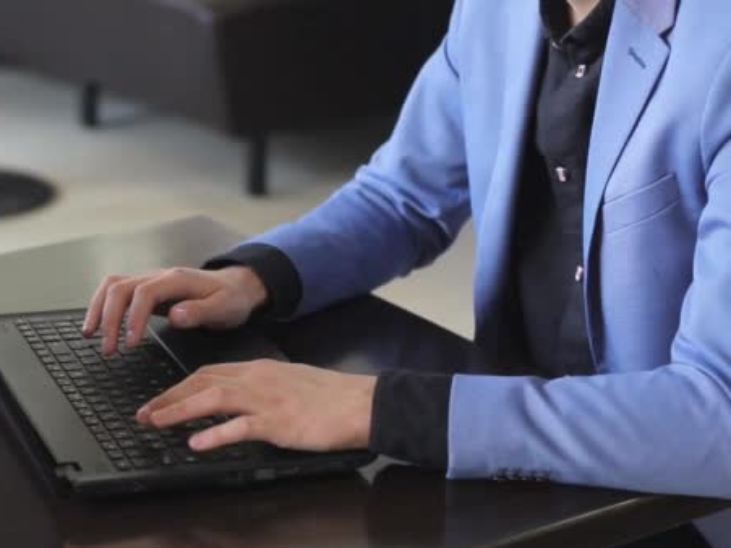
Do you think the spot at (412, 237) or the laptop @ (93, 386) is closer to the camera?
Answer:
The laptop @ (93, 386) is closer to the camera.
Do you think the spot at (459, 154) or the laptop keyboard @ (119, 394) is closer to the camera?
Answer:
The laptop keyboard @ (119, 394) is closer to the camera.
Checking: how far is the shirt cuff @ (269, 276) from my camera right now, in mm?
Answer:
Roughly 2050 mm from the viewpoint.
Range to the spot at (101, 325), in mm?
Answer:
It's about 1951 mm away.
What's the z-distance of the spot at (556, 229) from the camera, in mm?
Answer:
Roughly 2036 mm from the viewpoint.
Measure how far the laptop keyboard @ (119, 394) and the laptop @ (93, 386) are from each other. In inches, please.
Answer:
About 1.0 in apart.
